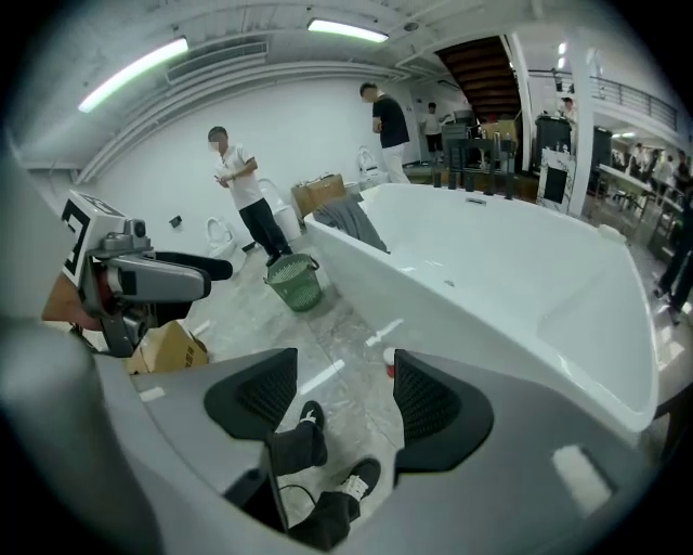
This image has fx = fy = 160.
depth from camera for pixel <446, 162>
about 234.9 cm
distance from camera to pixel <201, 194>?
about 184.7 cm
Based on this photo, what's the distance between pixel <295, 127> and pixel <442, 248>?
about 294.0 cm
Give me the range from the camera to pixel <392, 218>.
about 114.7 cm
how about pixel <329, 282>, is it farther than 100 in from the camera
no
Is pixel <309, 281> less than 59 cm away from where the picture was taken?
no
